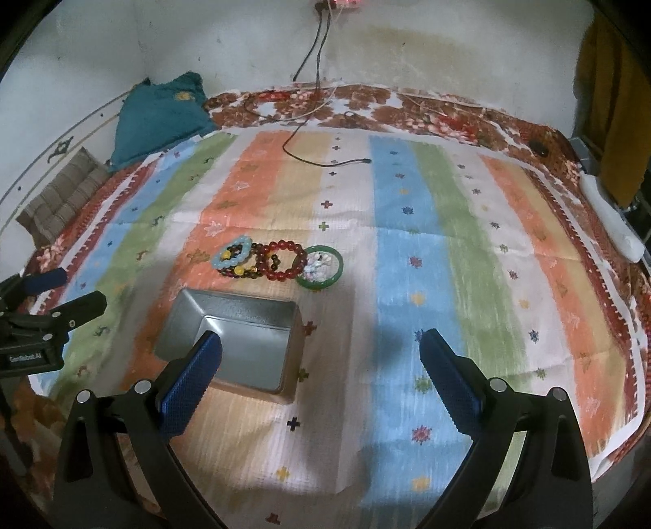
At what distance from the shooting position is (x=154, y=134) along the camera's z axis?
0.623 meters

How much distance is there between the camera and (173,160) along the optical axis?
57.6 centimetres

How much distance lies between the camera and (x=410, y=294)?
0.317 meters

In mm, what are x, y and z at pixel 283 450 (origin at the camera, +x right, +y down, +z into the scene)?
(-41, 183, 198)

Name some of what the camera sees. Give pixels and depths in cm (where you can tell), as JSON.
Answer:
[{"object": "empty metal tin", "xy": [240, 339], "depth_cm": 27.8}, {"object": "green bangle", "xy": [319, 268]}]

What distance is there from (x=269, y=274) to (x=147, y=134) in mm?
768

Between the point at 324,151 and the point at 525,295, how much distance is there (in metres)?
0.521

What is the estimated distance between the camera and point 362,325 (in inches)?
11.46

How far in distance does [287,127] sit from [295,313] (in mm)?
634

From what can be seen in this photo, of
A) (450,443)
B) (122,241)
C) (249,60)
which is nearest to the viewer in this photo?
(450,443)

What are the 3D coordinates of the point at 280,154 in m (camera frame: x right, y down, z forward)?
(-0.106, -0.266, 0.549)

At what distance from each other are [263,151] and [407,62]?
2.260 ft

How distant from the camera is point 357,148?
1.857ft

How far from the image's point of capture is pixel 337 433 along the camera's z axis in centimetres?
21.0

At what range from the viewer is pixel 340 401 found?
23.4 centimetres

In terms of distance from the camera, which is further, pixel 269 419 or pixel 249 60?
pixel 249 60

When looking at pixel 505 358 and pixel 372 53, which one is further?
pixel 372 53

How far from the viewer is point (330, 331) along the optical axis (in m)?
0.288
